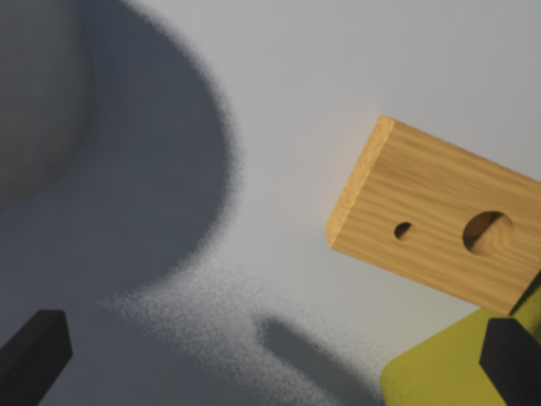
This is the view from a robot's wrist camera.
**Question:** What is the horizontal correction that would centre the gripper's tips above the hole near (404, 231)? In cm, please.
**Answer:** 4 cm

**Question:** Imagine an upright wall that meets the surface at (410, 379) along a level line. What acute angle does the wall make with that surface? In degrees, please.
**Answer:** 0°

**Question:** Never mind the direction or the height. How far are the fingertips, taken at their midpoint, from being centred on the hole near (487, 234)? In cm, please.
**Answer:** 6 cm

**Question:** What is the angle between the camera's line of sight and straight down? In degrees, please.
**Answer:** 20°

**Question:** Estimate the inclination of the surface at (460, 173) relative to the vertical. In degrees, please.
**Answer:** 90°

